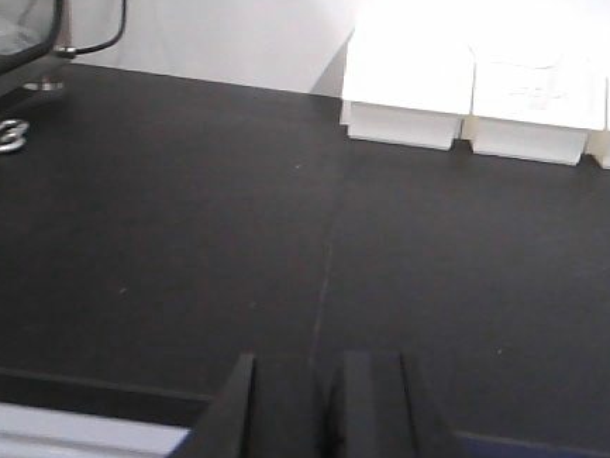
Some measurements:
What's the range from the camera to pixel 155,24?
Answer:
104.8 cm
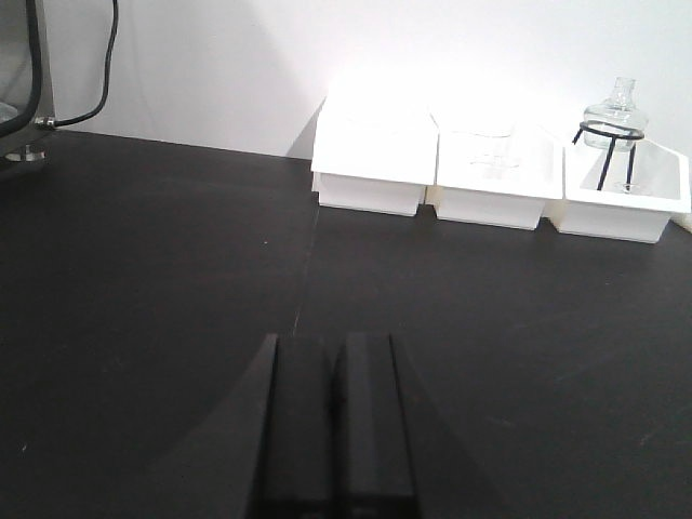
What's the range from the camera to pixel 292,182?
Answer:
77.5 cm
